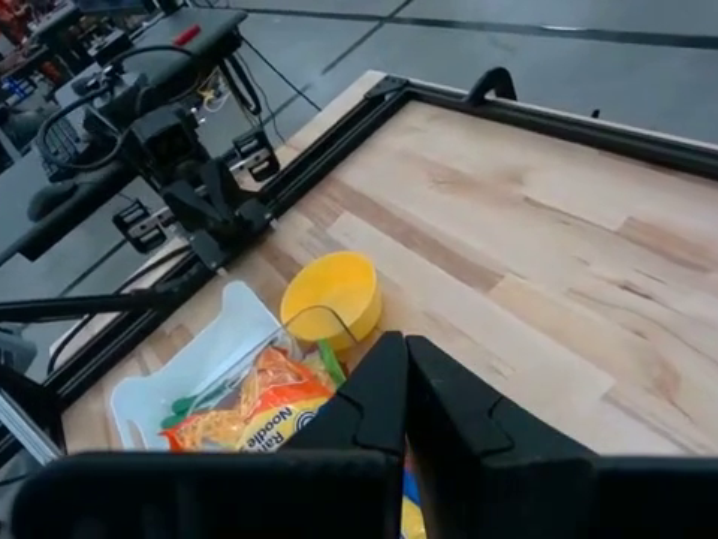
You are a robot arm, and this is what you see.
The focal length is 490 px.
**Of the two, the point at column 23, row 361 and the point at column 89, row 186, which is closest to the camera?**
the point at column 89, row 186

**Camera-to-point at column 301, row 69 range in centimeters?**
~337.7 centimetres

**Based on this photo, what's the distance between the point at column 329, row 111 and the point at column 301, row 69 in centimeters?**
~271.6 centimetres

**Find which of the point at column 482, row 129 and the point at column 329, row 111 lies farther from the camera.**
the point at column 329, row 111

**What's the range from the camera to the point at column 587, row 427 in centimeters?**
~38.1 centimetres

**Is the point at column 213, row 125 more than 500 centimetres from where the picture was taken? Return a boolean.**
false

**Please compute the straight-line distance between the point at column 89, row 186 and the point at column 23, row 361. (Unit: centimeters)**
~93.8 centimetres

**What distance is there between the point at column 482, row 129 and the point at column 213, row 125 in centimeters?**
~278.8 centimetres

